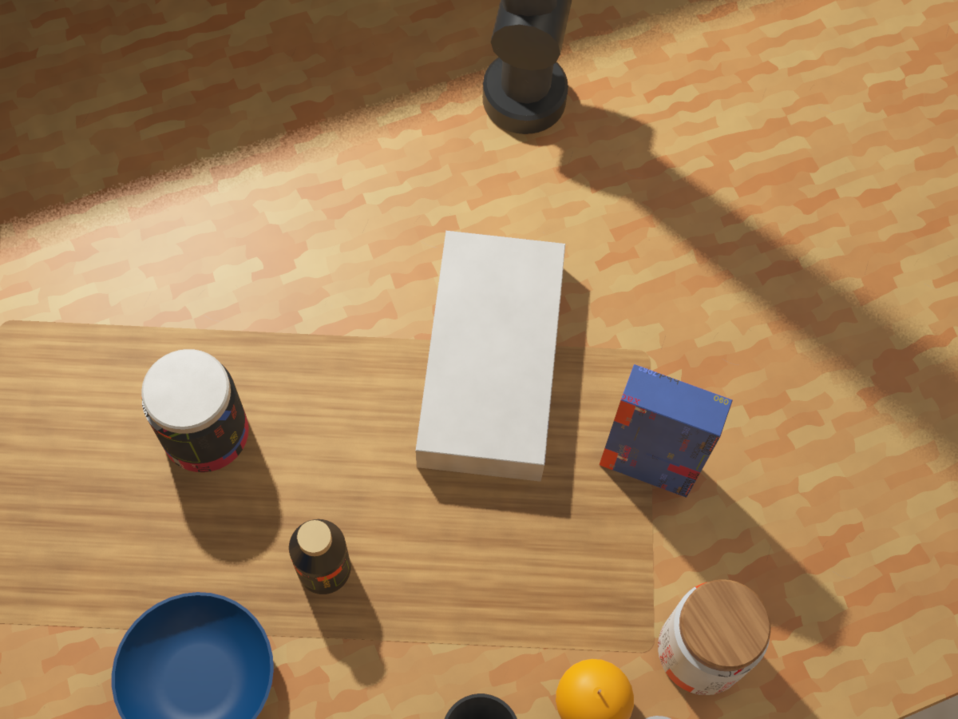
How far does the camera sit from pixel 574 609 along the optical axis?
127.8cm

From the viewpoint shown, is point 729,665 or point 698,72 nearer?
point 729,665

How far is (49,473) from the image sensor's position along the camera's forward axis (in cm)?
131.9

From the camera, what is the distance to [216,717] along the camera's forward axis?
1222 mm

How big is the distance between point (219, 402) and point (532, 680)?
397 mm

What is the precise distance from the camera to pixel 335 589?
4.181 ft

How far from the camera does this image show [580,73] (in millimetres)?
1534

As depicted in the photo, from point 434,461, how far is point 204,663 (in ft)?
0.958

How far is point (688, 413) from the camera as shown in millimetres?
1173

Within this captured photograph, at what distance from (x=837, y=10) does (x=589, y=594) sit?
78.4cm

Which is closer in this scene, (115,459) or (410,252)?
(115,459)

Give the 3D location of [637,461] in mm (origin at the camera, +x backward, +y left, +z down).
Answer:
(-1290, -156, 100)

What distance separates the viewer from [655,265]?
4.704 ft

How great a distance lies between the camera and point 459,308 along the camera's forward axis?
1.349 metres

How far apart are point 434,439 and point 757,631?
357 mm

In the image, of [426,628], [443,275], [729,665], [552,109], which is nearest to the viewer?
[729,665]

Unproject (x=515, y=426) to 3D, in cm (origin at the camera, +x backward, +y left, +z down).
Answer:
(-129.8, -3.6, 6.6)
